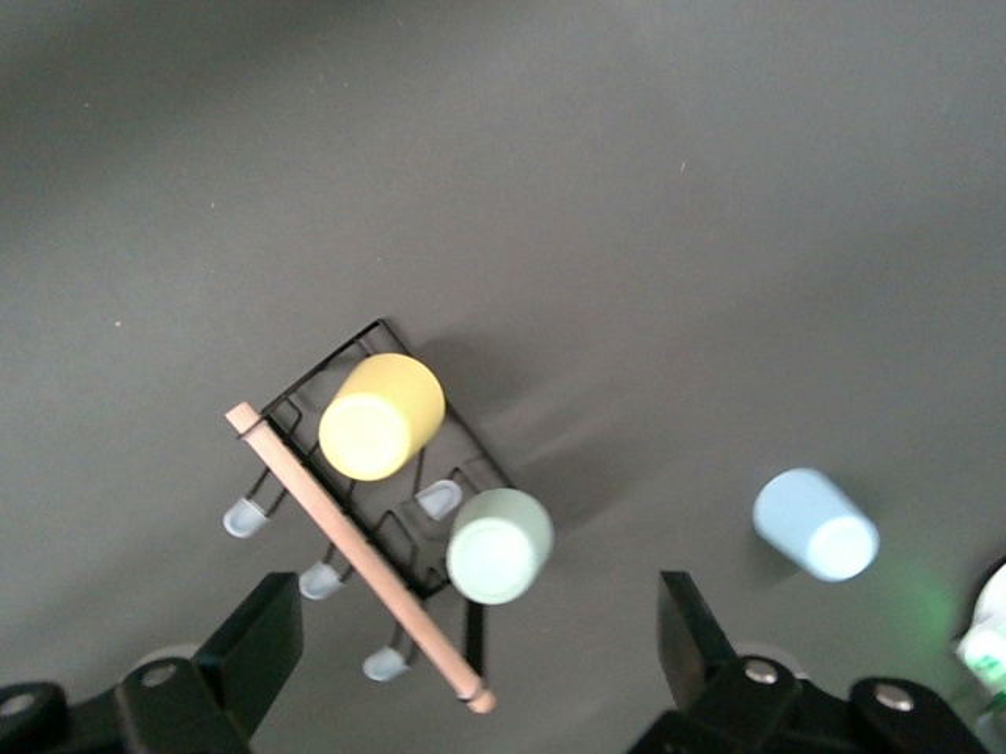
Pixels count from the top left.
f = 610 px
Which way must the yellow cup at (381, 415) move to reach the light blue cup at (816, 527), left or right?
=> Right
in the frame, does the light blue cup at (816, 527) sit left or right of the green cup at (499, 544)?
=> Right
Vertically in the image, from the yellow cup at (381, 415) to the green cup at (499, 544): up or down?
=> Down
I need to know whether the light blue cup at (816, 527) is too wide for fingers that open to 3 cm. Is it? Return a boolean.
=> True
